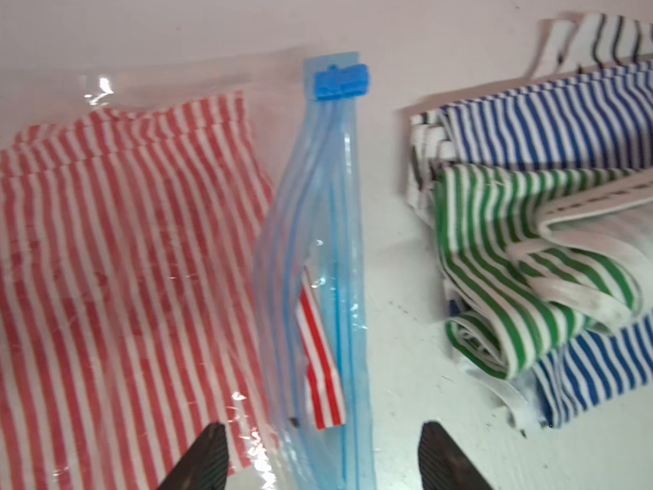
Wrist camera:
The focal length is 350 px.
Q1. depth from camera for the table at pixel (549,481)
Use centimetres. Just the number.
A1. 22.4

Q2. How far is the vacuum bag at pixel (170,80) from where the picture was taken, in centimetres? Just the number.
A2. 23.4

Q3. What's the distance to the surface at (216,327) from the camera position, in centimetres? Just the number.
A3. 19.5

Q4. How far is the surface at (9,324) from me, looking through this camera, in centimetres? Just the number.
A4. 17.8

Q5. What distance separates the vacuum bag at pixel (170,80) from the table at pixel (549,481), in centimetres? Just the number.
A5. 34.8

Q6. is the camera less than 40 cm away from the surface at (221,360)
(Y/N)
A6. Y

